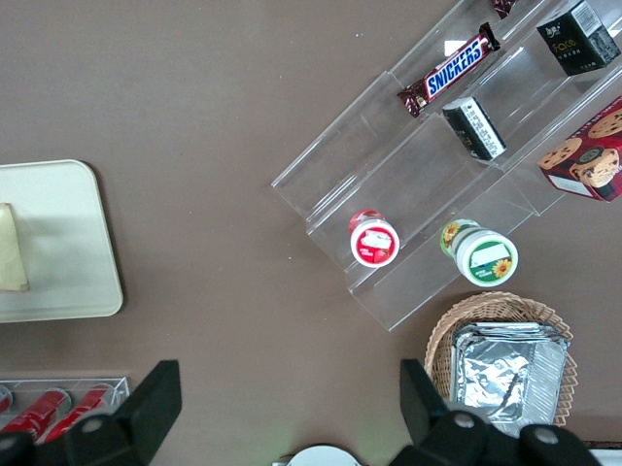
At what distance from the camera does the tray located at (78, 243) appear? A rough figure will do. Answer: 623mm.
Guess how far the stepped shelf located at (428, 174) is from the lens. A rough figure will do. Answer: 581mm.
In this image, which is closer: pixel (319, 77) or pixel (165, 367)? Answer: Pixel (165, 367).
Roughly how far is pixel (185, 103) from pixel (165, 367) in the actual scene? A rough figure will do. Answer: 510mm.
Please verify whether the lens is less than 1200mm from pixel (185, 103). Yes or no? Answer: Yes.
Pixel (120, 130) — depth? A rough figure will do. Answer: 574mm.
